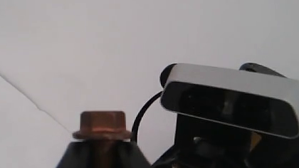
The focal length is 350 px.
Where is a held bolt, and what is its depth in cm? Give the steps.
Position in the image: (100, 124)
Endpoints: (80, 125), (125, 125)
Apparent size = 125 − 80 = 45 px
Physical size ≈ 1.5 cm
Depth = focal length × physical size ÷ apparent size = 350 × 1.5 ÷ 45 = 11.7 cm
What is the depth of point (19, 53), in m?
0.699
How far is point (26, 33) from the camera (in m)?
0.679
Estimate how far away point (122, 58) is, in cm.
65.0
